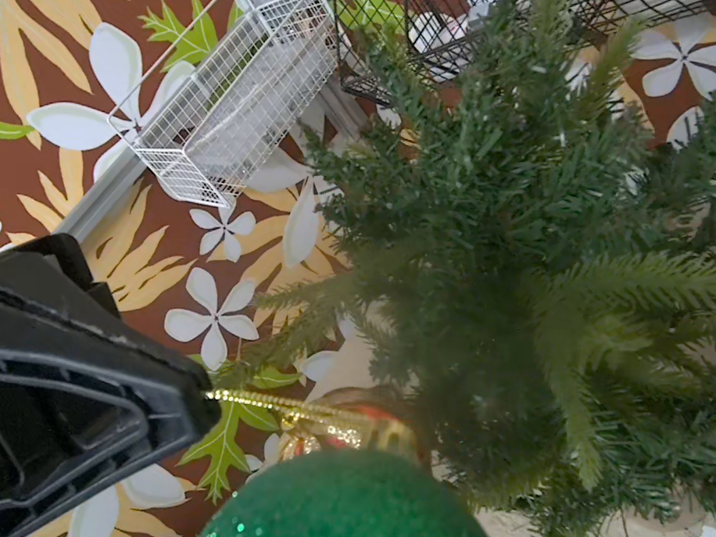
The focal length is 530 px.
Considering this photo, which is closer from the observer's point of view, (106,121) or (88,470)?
(88,470)

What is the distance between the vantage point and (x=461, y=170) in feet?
0.757

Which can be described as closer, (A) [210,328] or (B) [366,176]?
(B) [366,176]

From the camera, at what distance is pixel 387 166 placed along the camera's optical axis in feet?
0.945

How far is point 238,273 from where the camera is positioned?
0.811m

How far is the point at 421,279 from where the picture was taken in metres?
0.245

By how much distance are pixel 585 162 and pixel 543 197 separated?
3.3 cm

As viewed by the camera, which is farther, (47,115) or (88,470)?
(47,115)

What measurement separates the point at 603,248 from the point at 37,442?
0.232 metres

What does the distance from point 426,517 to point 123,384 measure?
0.078 meters

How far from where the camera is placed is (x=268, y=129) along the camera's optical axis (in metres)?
0.645

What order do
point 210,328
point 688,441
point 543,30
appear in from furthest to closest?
point 210,328 → point 543,30 → point 688,441

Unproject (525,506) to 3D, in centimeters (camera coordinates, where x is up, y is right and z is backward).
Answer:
(-11.7, 8.8, -26.8)

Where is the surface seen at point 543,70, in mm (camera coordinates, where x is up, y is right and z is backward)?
(72, 74, -223)

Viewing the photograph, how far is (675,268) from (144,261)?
0.668 meters

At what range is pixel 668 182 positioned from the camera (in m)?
0.265

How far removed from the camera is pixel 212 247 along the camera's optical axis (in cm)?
78.4

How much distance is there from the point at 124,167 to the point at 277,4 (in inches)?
11.37

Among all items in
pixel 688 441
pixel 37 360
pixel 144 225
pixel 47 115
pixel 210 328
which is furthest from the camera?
pixel 210 328

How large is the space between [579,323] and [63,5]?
70.2cm

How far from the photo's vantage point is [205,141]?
1.953 feet

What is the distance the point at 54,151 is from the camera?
0.659m

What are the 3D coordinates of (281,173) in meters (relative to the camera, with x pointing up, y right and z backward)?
(0.135, -0.123, -0.845)
